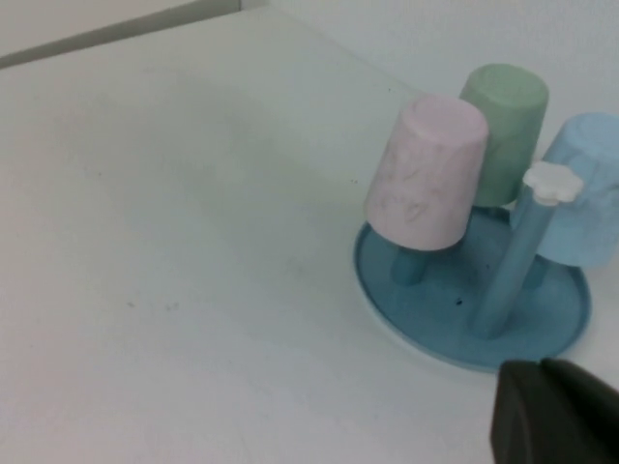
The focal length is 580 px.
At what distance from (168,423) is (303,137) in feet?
1.081

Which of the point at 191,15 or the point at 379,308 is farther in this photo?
the point at 191,15

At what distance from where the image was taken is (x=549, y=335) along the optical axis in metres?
0.421

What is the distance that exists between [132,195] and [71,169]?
0.222 ft

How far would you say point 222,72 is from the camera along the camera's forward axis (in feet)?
2.183

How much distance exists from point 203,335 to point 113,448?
9.2 cm

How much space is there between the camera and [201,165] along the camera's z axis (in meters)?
0.545

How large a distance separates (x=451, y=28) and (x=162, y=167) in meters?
0.336

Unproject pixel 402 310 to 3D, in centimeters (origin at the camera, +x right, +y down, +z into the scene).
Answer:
(7.4, 5.3, 42.9)

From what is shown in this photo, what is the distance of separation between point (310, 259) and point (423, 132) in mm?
154

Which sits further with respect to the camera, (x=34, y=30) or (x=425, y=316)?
(x=34, y=30)

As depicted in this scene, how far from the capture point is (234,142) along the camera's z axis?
0.573 m

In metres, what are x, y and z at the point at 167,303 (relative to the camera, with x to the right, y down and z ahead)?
(-0.095, 0.046, 0.416)

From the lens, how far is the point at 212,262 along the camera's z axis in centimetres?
45.1

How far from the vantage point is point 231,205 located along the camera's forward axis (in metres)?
0.505

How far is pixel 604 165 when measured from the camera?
1.131 ft

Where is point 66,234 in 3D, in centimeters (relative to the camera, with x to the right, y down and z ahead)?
(-18.3, -0.3, 45.7)

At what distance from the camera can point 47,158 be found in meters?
0.532

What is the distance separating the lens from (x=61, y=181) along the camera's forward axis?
0.508 m

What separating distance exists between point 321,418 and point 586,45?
0.399 meters

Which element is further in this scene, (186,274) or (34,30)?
(34,30)
